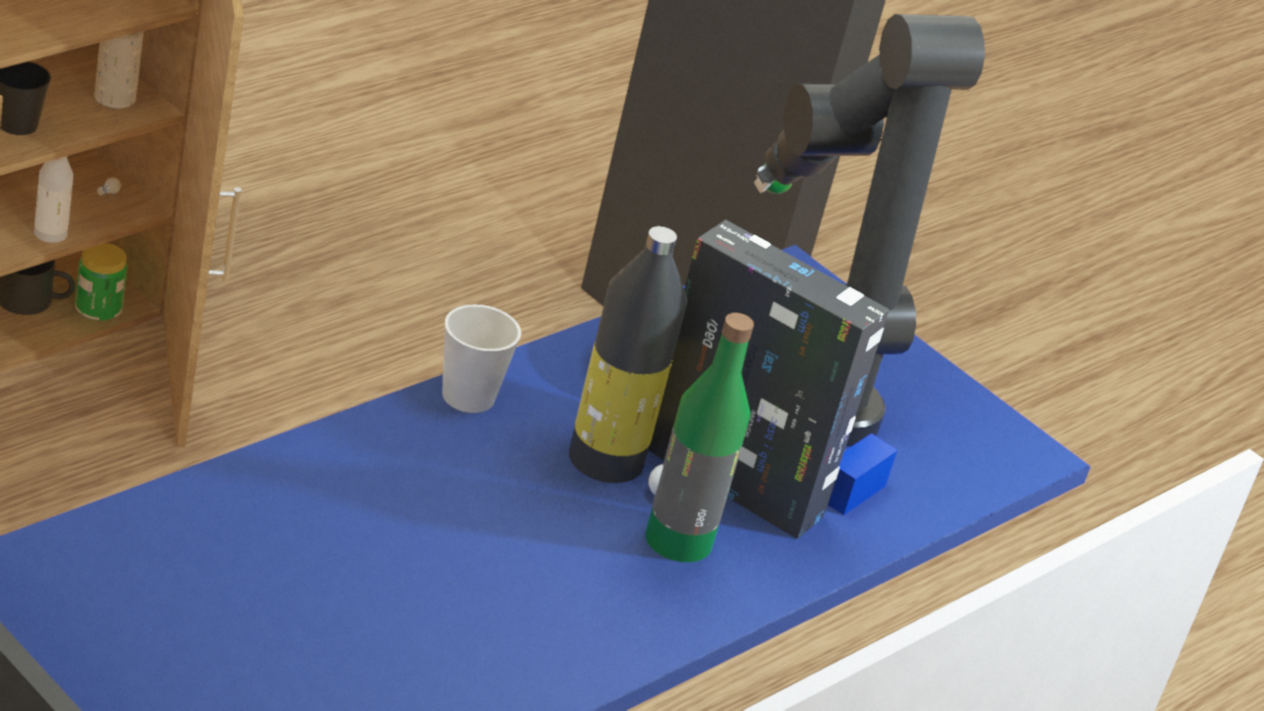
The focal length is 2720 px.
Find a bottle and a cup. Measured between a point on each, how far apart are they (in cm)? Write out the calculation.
Bottle: at (630, 364), depth ≈ 296.5 cm
Cup: at (477, 355), depth ≈ 305.2 cm
Difference in the image plane ≈ 17.2 cm
Depth difference = 305.2 − 296.5 = 8.7 cm
Straight-line distance = √(difference in the image plane² + depth difference²) = √(17.2² + 8.7²) = 19.3 cm
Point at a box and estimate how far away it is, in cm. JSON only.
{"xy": [780, 369], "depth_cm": 296.4}
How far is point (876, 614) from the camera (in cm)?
434.6
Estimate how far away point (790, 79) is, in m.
4.378
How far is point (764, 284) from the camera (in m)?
2.930
